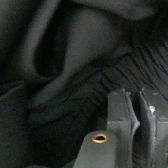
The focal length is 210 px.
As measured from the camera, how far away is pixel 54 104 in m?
0.106

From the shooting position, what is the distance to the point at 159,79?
0.372 feet

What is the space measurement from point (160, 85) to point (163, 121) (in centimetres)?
4.6

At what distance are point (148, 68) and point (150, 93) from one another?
29 mm

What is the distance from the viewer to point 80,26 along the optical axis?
0.091 metres

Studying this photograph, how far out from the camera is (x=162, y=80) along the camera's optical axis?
0.113 metres

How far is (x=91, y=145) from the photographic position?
0.065 meters

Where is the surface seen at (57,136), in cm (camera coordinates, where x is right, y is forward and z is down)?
(-1.4, 11.3, 2.8)

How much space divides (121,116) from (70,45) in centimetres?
3.8

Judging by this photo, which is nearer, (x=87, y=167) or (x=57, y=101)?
(x=87, y=167)

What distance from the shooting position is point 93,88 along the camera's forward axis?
0.379ft

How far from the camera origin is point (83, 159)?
0.060m

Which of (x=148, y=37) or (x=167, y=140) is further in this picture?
(x=148, y=37)

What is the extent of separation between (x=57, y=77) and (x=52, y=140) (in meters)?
0.036

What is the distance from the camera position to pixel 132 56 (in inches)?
4.58

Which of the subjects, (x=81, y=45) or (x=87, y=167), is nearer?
(x=87, y=167)

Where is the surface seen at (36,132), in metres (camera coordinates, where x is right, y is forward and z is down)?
(-0.023, 0.107, 0.024)

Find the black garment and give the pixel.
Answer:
(105,48)
